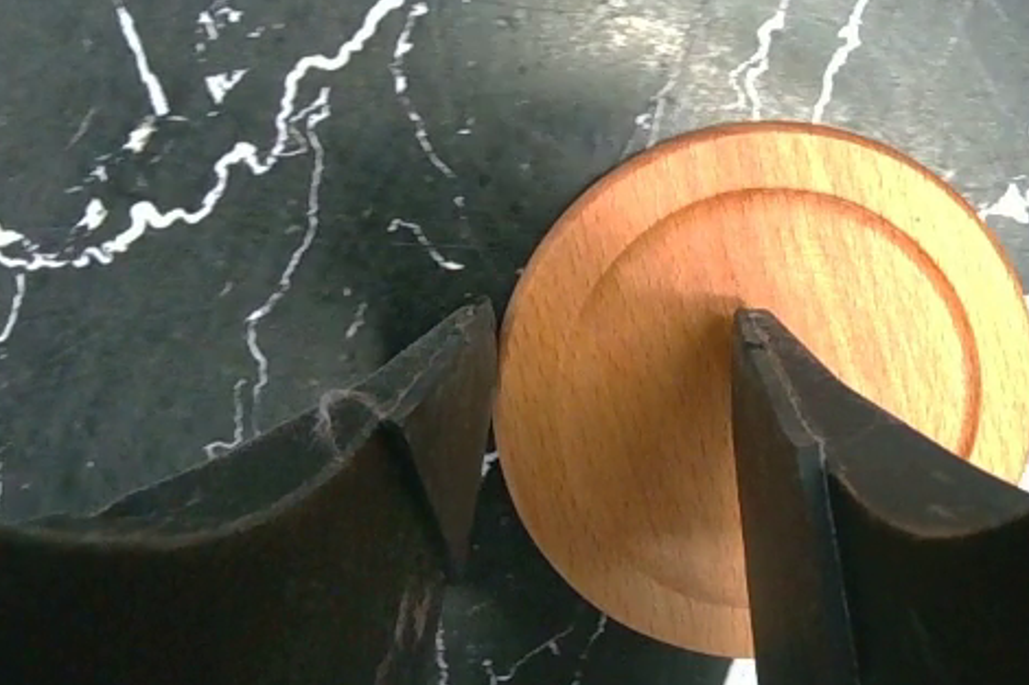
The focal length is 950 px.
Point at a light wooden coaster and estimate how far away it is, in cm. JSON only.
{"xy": [767, 215], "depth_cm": 15.1}
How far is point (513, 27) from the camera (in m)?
0.152
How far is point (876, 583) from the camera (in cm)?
5.5
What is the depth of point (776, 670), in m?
0.096
